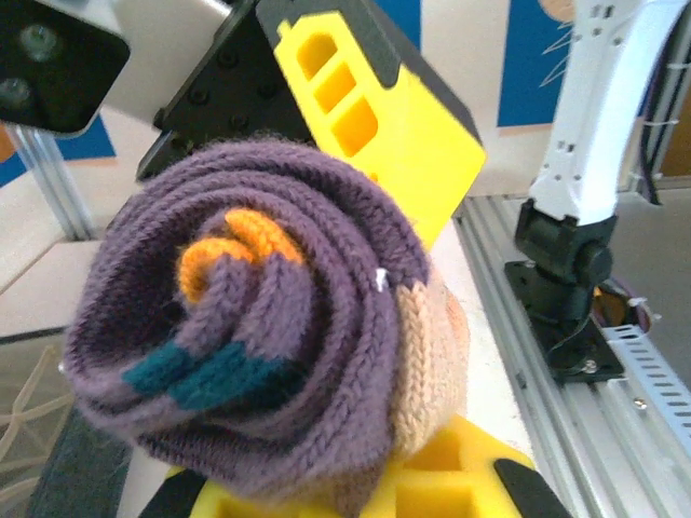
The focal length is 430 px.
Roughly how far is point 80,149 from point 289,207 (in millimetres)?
838

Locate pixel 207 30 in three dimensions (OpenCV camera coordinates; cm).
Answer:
(-4.3, -7.1, 13.1)

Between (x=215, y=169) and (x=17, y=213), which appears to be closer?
(x=215, y=169)

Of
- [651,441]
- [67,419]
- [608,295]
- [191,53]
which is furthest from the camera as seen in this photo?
[608,295]

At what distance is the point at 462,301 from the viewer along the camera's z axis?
0.534 metres

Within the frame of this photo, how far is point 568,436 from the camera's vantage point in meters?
0.376

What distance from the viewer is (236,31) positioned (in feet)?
0.399

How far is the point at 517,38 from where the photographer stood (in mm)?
617

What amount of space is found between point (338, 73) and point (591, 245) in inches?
15.27

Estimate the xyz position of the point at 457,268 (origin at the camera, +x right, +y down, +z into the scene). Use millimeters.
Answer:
(155, 14, 592)

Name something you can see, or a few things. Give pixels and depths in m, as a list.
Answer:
- purple sock (259,346): 0.051 m

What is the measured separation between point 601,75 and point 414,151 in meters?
0.329

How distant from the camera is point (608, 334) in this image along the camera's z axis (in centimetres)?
47.0

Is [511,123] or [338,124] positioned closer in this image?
[338,124]

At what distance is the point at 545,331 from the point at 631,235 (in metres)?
0.277

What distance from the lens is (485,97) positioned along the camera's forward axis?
66.8 centimetres

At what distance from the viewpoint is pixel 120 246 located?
0.202 ft

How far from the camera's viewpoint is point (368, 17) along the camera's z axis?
3.49 inches
